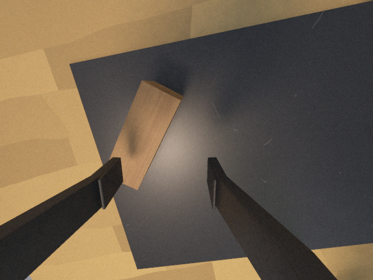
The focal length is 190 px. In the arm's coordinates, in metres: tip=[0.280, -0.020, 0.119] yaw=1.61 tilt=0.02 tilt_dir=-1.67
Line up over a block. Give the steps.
Block: at (144, 130)
Spot straight below the gripper: (174, 140)
Error right in the image ≈ -0.020 m
Error up in the image ≈ 0.024 m
Image right, in the arm's axes = (cos(yaw), sin(yaw)) = (cos(1.61), sin(1.61)) = (-0.039, 0.999)
Image up, in the arm's axes = (-sin(yaw), cos(yaw)) = (-0.999, -0.039)
Move = error right × image right + error up × image up = -0.020 × (-0.039, 0.999) + 0.024 × (-0.999, -0.039) = (-0.023, -0.021) m
Goal = tip + move = (0.280, -0.020) + (-0.023, -0.021) = (0.257, -0.041) m
Length of the move = √((-0.023)² + (-0.021)²) = 0.031 m
Already lined up (within 0.02 m)? 0.031 ≥ 0.02, so no
